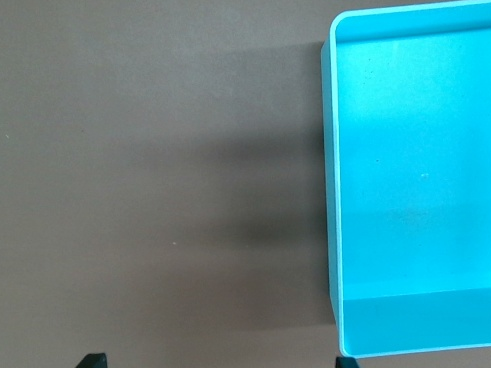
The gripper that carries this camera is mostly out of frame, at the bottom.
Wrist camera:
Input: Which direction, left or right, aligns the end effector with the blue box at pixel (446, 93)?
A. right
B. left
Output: A
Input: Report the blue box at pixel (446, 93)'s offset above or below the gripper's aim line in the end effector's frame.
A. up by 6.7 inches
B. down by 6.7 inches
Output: A
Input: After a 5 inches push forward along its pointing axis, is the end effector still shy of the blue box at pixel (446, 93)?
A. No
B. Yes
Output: B
